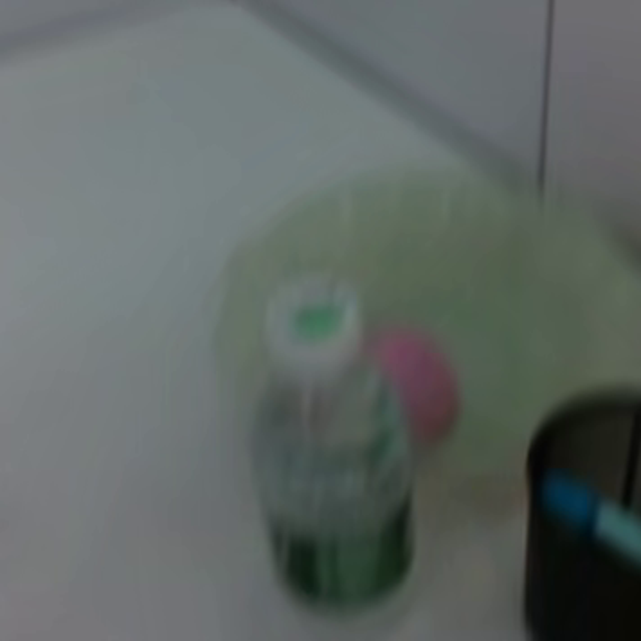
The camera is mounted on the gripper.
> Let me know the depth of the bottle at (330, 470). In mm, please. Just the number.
395
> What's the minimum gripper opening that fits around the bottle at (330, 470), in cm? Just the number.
6.3
